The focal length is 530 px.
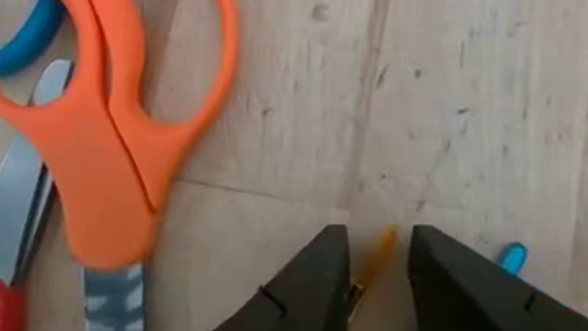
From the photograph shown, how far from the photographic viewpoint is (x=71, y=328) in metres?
0.11

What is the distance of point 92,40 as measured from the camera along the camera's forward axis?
10.0 cm

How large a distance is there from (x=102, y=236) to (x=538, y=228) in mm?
84

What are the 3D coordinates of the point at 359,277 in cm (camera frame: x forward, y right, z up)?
(10.4, 1.3, -2.2)

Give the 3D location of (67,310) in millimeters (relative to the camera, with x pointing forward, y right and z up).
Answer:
(106, -44, -28)

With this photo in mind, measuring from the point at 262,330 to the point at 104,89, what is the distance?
6.0 centimetres

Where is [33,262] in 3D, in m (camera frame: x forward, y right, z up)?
(0.108, -0.051, -0.019)

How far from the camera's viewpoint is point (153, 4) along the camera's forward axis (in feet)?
0.37

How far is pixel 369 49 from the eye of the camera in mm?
108

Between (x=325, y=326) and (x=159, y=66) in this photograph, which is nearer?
(x=325, y=326)

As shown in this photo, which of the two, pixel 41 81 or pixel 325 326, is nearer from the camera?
pixel 325 326

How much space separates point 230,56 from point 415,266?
0.178ft

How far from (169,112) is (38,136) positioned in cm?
2.4

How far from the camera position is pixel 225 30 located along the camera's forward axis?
105 mm

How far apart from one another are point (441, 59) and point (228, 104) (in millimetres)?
44

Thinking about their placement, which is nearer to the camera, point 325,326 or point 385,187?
point 325,326

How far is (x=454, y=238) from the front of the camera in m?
0.10

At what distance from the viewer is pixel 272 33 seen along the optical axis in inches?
4.30

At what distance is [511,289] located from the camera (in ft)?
0.24

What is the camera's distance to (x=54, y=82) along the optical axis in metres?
0.10

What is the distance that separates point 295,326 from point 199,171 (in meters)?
0.05
